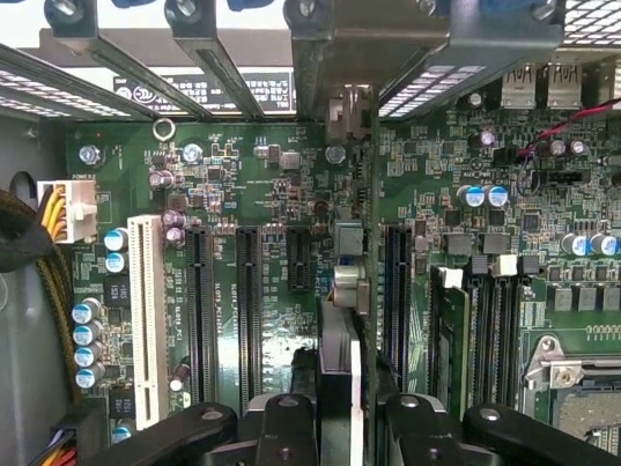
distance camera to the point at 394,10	7.6 cm
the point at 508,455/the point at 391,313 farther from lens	The point at 391,313
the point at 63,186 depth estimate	16.5 cm
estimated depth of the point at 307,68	10.0 cm
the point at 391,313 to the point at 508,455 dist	9.8 cm
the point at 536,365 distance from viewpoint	19.8 cm
